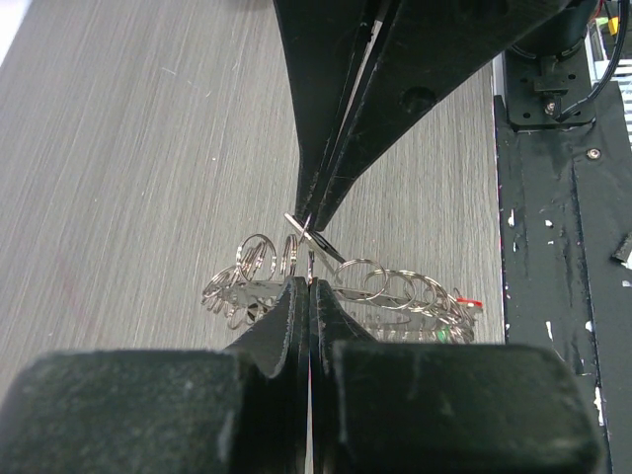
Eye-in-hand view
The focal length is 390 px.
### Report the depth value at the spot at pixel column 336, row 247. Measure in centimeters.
35.7 centimeters

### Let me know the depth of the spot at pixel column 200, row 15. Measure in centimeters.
52.2 centimeters

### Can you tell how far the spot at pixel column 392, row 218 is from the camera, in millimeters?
356 millimeters

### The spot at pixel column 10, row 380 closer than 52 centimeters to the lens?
Yes

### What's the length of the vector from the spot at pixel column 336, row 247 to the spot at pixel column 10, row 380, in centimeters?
35.5 centimeters

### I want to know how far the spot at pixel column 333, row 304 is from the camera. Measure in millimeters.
113 millimeters

